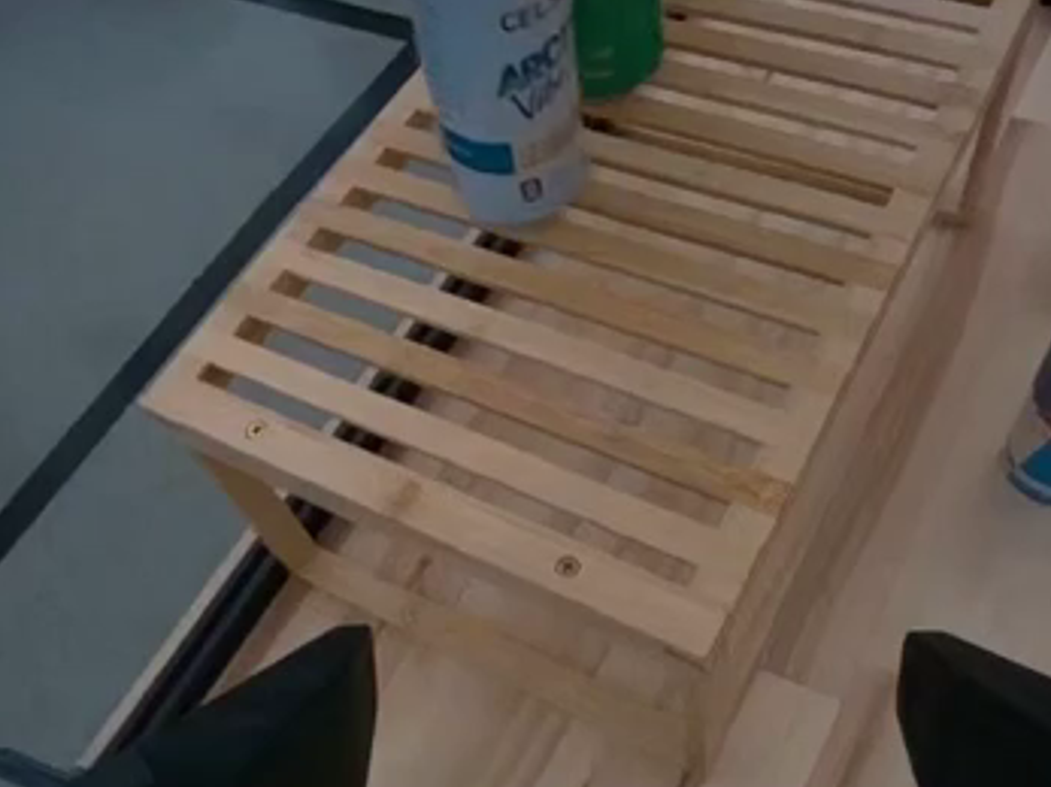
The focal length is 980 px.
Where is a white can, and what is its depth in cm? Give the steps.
Position in the image: (522, 113)
Edges: (433, 95), (578, 83)
Span in pixels = sqrt((578 - 433)**2 + (95 - 83)**2) = 145 px
Actual span ~ 5.2 cm
Distance = focal length * actual span / span in pixels = 980 * 5.2 / 145 = 35.1 cm
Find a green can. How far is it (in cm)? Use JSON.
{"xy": [631, 52], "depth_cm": 42.4}
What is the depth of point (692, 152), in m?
0.431
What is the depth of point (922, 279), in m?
0.589
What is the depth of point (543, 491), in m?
0.351
